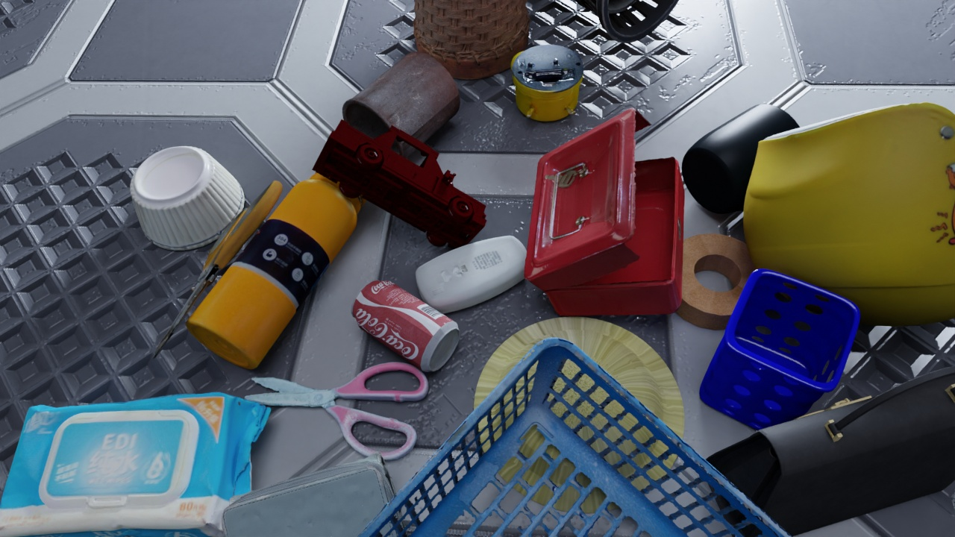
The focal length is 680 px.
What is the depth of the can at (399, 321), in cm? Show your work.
Edge pixels: (359, 292), (451, 355)
True size across the line of sight: about 10.4 cm
Apparent size = sqrt((451 - 359)^2 + (355 - 292)^2) = 112 px
Depth = focal length * true size / apparent size = 680 * 10.4 / 112 = 63.1 cm
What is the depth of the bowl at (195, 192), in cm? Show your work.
Edge pixels: (131, 196), (245, 197)
True size across the line of sight: about 12.4 cm
Apparent size = sqrt((245 - 131)^2 + (197 - 196)^2) = 114 px
Depth = focal length * true size / apparent size = 680 * 12.4 / 114 = 74.0 cm
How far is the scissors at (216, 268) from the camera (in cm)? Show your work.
Edge pixels: (283, 187), (155, 348)
True size across the line of sight: about 19.8 cm
Apparent size = sqrt((283 - 155)^2 + (348 - 187)^2) = 206 px
Depth = focal length * true size / apparent size = 680 * 19.8 / 206 = 65.4 cm
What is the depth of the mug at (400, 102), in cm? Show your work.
Edge pixels: (367, 135), (449, 72)
True size across the line of sight: about 11.9 cm
Apparent size = sqrt((449 - 367)^2 + (135 - 72)^2) = 103 px
Depth = focal length * true size / apparent size = 680 * 11.9 / 103 = 78.6 cm
